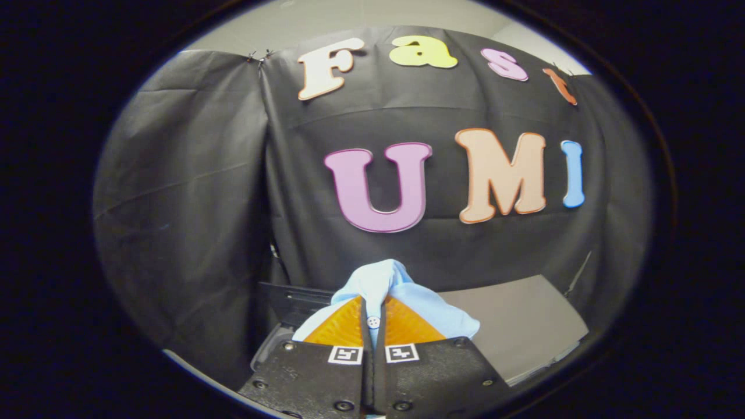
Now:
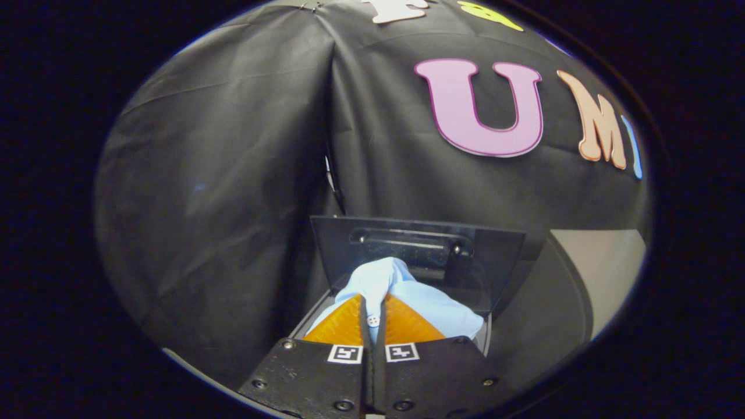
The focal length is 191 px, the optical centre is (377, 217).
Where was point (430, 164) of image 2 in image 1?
[339, 240]
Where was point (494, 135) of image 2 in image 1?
[384, 217]
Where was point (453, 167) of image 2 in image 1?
[355, 241]
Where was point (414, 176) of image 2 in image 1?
[330, 248]
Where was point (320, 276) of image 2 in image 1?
[274, 318]
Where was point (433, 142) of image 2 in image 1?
[340, 223]
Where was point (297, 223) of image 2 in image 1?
[253, 284]
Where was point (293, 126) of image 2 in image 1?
[241, 219]
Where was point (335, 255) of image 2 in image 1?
[278, 307]
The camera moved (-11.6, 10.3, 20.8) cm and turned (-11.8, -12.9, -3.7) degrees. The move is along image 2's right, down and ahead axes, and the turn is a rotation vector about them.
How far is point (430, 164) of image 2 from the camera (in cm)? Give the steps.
Match in image 1: (339, 240)
Lens distortion: too large to triangulate
Estimated depth ~ 44.8 cm
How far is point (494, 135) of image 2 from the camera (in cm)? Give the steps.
Match in image 1: (384, 217)
Lens distortion: too large to triangulate
Estimated depth ~ 34.3 cm
